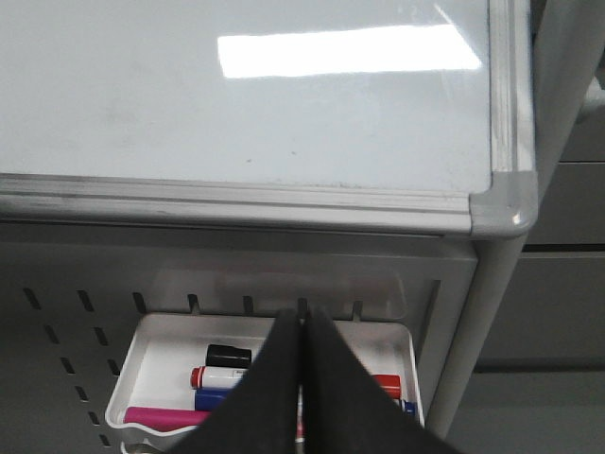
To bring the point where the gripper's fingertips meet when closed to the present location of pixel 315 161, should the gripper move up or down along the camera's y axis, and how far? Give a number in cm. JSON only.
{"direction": "up", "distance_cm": 6.0}

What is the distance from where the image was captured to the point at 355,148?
0.768 feet

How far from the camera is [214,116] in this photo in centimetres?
23.9

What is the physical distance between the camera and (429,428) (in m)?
0.415

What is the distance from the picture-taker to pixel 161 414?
1.007 ft

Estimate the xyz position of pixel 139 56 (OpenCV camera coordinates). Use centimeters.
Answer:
(-8.8, -8.5, 24.5)

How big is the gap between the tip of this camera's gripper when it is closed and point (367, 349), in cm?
24.8

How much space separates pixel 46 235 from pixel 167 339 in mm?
115

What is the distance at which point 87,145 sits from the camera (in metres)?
0.235

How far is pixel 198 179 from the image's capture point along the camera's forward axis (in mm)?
232

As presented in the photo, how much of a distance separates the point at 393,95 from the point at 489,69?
4.9 centimetres

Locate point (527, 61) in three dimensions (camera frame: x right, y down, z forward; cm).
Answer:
(10.8, -7.6, 22.8)

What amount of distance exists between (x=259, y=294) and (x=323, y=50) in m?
0.179

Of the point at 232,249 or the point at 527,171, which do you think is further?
the point at 232,249

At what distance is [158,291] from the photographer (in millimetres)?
338

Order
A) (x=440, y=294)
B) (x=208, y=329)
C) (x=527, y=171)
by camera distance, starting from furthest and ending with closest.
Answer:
(x=208, y=329) → (x=440, y=294) → (x=527, y=171)

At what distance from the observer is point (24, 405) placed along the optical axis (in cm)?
45.2

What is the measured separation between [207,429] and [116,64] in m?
0.226

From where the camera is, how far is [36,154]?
0.233 metres

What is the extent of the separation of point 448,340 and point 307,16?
244 millimetres

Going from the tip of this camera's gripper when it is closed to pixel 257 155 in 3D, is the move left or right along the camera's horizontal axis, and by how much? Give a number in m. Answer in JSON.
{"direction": "left", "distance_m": 0.025}

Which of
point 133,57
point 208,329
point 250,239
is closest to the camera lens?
point 133,57

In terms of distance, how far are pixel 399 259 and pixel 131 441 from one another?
208 millimetres

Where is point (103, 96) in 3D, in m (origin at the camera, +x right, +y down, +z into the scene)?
(-0.105, -0.062, 0.241)

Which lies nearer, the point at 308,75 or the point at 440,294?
the point at 308,75

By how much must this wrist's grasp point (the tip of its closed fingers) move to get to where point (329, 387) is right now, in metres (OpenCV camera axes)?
(0.003, -0.003, -0.039)

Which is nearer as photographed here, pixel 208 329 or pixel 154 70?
pixel 154 70
